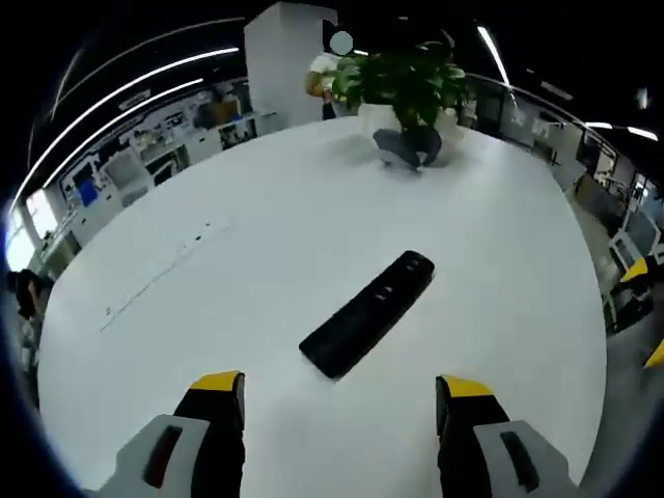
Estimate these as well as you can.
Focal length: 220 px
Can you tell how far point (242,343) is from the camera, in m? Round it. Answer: About 0.17 m from the camera.
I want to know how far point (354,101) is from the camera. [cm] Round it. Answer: The depth is 43 cm.
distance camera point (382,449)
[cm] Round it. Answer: The depth is 11 cm.
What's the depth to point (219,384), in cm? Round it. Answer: Approximately 8 cm.
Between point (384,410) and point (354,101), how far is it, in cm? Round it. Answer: They're about 59 cm apart.
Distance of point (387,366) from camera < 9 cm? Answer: no
